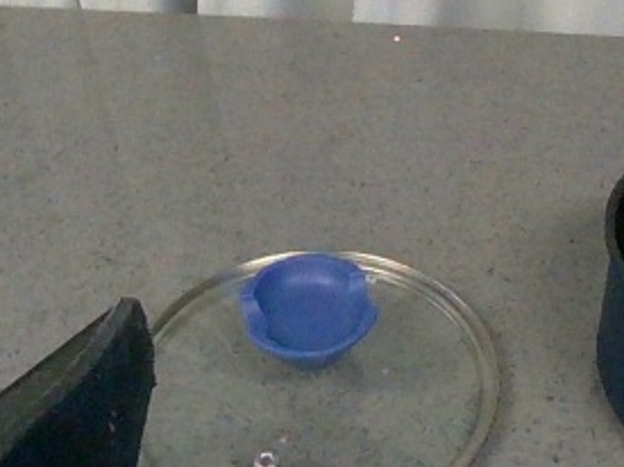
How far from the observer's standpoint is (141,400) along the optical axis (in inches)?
4.11

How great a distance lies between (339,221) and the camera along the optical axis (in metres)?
0.517

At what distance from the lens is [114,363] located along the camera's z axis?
9.5 centimetres

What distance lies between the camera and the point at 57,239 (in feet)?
1.707

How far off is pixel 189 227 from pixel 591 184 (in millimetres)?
236

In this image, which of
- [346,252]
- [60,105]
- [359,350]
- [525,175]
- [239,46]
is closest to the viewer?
[359,350]

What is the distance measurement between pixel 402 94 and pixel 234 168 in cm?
14.1

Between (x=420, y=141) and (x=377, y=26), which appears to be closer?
(x=420, y=141)

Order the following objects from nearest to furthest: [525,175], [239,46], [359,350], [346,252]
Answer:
1. [359,350]
2. [346,252]
3. [525,175]
4. [239,46]

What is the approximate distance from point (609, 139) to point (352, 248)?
19.8 cm

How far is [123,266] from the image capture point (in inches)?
19.52

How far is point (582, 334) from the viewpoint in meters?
0.431

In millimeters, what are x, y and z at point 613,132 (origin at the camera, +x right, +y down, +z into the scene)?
(198, -66, 575)

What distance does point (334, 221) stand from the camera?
1.698ft

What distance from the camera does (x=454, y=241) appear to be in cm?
49.5

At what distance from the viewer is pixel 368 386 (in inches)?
16.21

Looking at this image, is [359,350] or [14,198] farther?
[14,198]

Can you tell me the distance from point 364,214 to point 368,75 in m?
0.174

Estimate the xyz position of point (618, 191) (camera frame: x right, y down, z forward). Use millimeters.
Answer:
(131, -18, 377)

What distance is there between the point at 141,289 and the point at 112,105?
20.6 centimetres

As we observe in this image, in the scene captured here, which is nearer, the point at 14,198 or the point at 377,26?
the point at 14,198

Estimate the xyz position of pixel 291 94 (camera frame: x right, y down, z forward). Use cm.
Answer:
(-1.4, -9.9, 64.1)

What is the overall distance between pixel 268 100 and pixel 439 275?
0.718 feet
